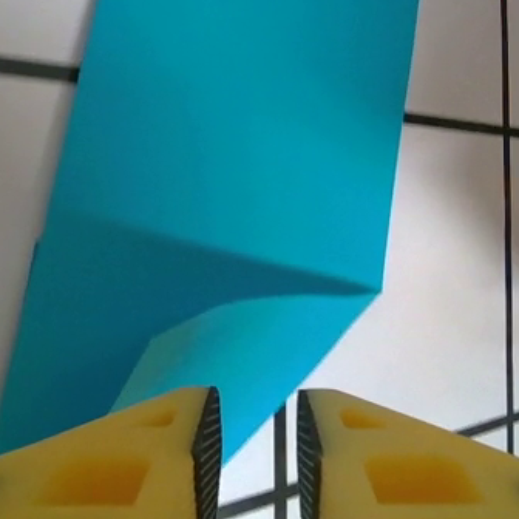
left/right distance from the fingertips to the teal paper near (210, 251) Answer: left 0.4 inches
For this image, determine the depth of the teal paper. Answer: roughly 5.7 inches
